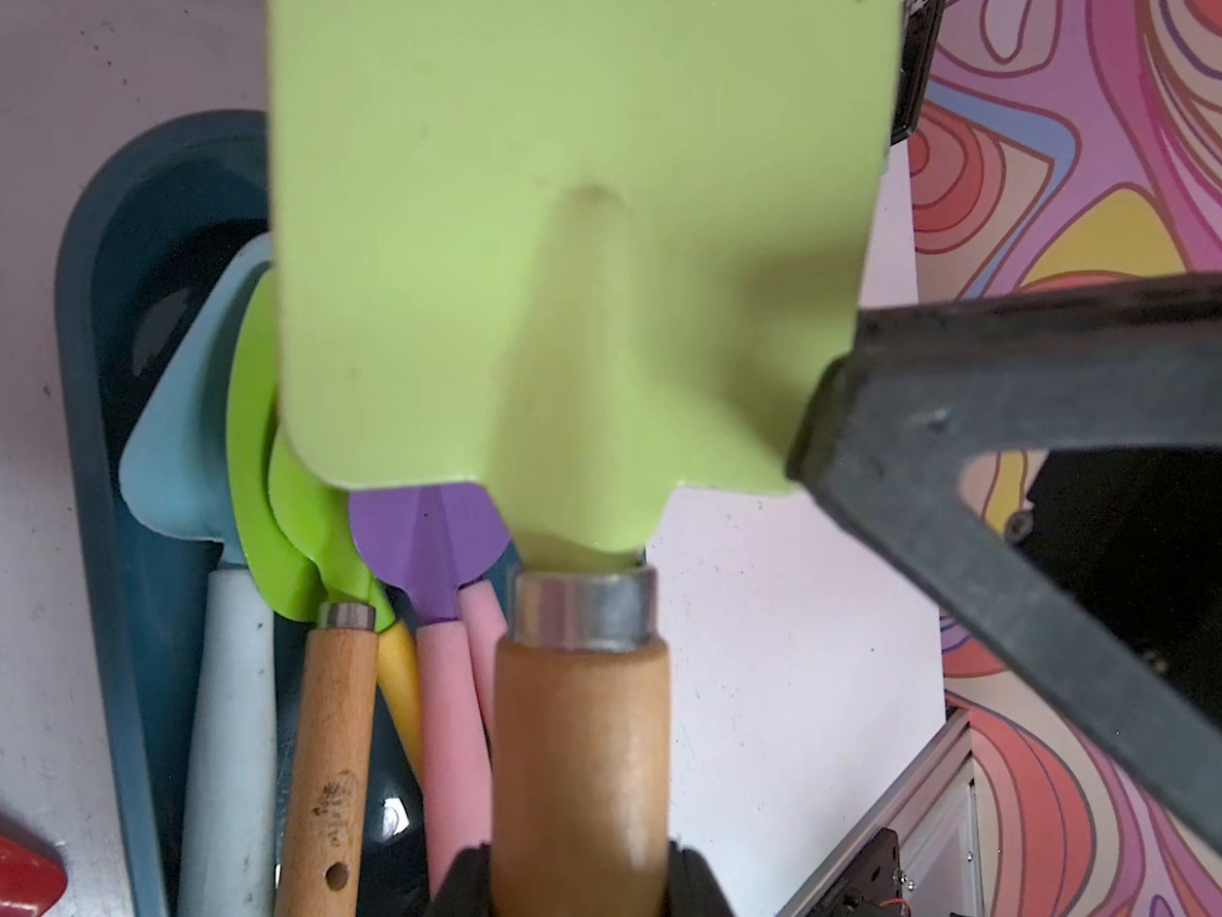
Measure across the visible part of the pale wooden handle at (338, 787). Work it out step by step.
Physical size ~ 2.1 cm
Edges: (291, 782), (365, 791)
Size in the image = sqrt((365 - 291)**2 + (791 - 782)**2) = 75 px
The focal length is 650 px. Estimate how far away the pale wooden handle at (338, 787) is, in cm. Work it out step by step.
Distance = focal length * physical size / size in the image = 650 * 2.1 / 75 = 18.2 cm
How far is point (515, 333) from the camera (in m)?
0.070
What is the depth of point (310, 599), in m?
0.211
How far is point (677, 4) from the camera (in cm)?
6.6
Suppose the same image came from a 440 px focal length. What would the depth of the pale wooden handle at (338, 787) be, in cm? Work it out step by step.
Distance = focal length * physical size / size in the image = 440 * 2.1 / 75 = 12.3 cm
